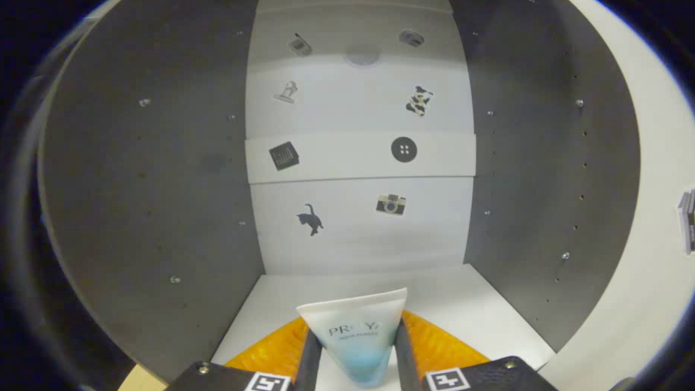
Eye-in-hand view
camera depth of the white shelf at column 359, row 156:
0.341 m.
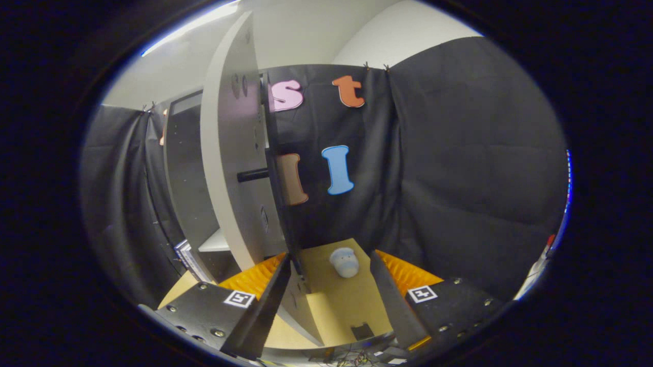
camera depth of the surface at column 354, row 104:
0.894 m.
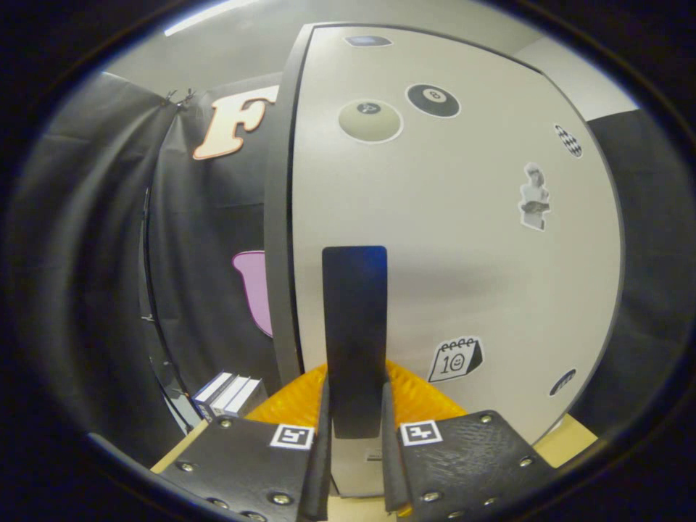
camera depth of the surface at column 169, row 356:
0.543 m.
